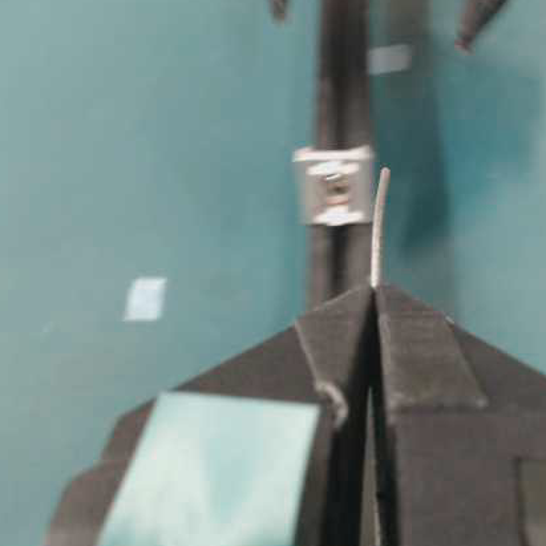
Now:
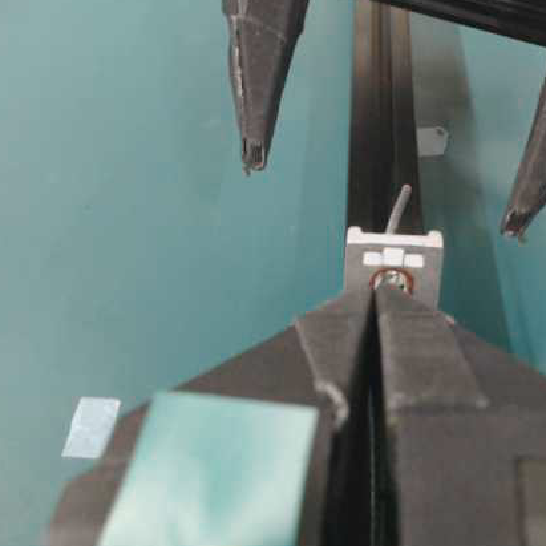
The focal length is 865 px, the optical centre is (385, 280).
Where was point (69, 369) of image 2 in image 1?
[125, 262]
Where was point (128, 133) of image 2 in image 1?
[159, 80]
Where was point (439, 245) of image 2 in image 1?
[370, 155]
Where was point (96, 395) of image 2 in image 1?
[147, 275]
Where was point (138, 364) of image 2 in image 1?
[174, 256]
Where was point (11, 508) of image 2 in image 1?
[91, 355]
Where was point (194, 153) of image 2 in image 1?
[211, 93]
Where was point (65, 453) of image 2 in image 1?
[126, 318]
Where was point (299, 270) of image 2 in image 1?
[293, 180]
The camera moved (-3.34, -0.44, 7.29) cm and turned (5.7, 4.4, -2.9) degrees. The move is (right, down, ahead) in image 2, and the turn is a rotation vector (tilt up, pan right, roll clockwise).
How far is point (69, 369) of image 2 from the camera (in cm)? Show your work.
Same point in image 1: (125, 262)
Lens distortion: small
Corrected for the turn = (125, 262) rotated by (-5.7, -4.4, 2.9) degrees = (49, 334)
Parallax in y = 334 - 369 = -35 px
Pixels from centre = 334 - 280 = 54 px
Depth = (focal length * move down - pixels from centre * move ahead) / parallax = (865 * (-0.44) - 54 * 7.29) / (-35) = (-380.6 - 393.66) / (-35) = -774.26 / (-35) = 22.1 cm
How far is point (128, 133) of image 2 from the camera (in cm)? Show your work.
Same point in image 1: (159, 80)
Lens distortion: small
Corrected for the turn = (159, 80) rotated by (-5.7, -4.4, 2.9) degrees = (100, 153)
Parallax in x = 100 - 128 = -28 px
Pixels from centre = 100 - 385 = -285 px
Depth = (focal length * move right - pixels from centre * move ahead) / parallax = (865 * (-3.34) - (-285) * 7.29) / (-28) = (-2889.1 - (-2077.65)) / (-28) = -811.45 / (-28) = 29.0 cm
